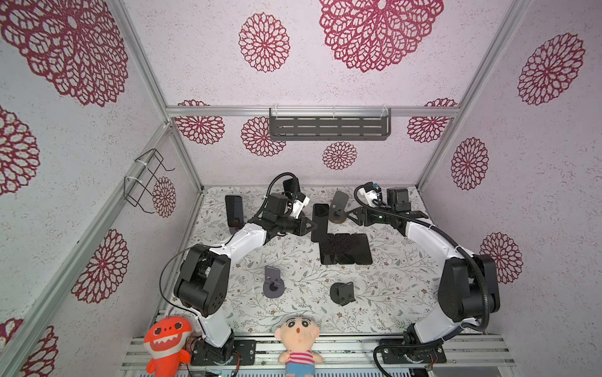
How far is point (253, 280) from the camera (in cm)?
91.7
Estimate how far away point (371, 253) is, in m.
0.990
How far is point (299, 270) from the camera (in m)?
0.942
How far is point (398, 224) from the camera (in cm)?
67.1
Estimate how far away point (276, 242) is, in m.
1.028
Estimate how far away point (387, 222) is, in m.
0.768
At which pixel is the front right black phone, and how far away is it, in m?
(362, 254), 0.981 m
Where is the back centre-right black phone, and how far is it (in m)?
(362, 254), 0.982 m
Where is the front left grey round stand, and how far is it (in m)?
(274, 286), 0.847 m
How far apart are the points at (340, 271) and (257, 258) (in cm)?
34.7
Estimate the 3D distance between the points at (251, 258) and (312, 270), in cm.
25.9
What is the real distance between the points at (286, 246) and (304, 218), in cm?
28.1
